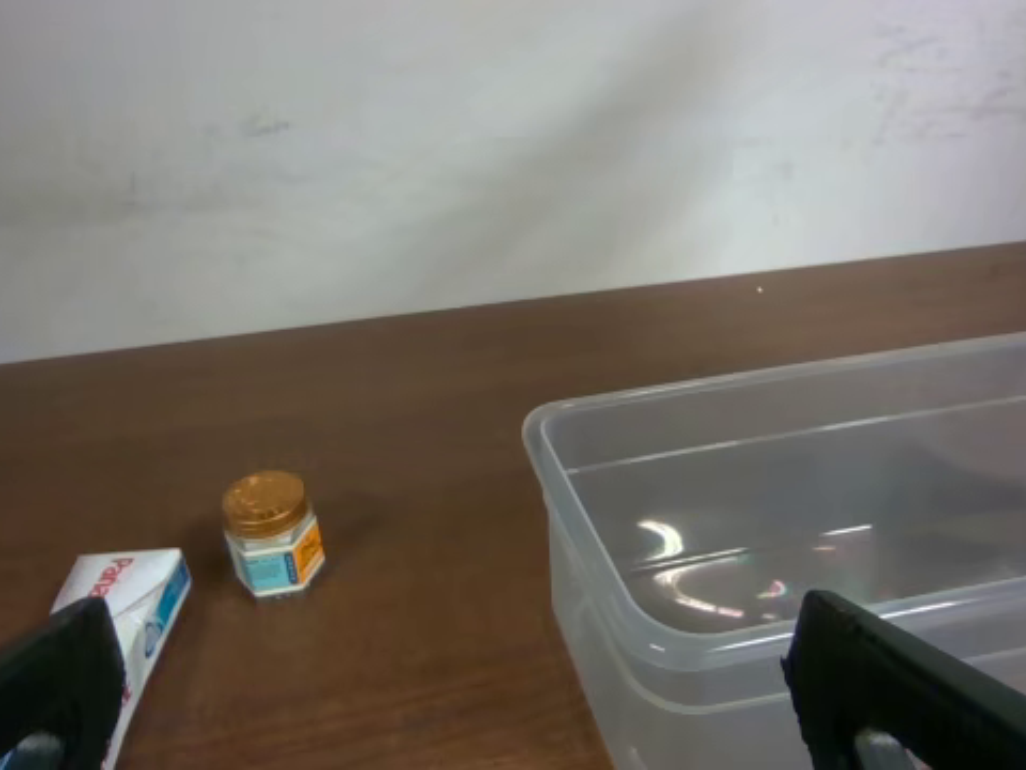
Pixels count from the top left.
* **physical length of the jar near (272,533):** 2 inches
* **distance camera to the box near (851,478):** 13 inches
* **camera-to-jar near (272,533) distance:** 13 inches
